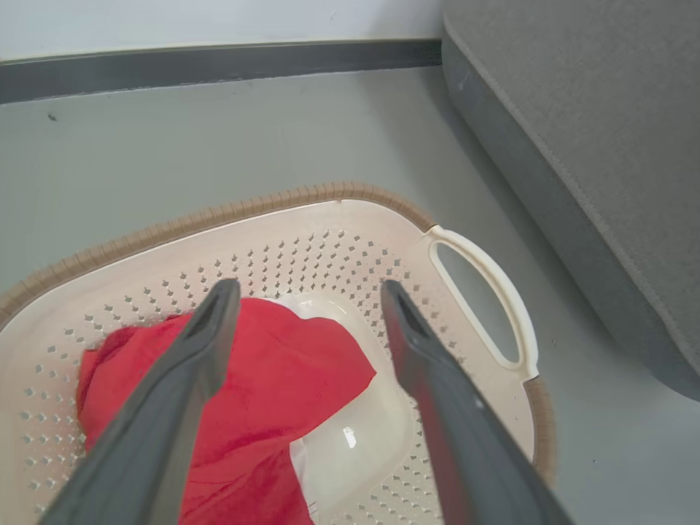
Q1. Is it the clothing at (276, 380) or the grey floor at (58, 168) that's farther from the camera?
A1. The grey floor.

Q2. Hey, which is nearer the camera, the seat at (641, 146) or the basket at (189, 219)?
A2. The basket.

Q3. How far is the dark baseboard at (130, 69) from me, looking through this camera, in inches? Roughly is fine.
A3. 16 in.

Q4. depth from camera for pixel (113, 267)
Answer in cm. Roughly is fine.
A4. 19 cm.

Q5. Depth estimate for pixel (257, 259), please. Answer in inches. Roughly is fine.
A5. 10 in.

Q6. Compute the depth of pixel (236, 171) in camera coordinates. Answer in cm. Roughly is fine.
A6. 41 cm.

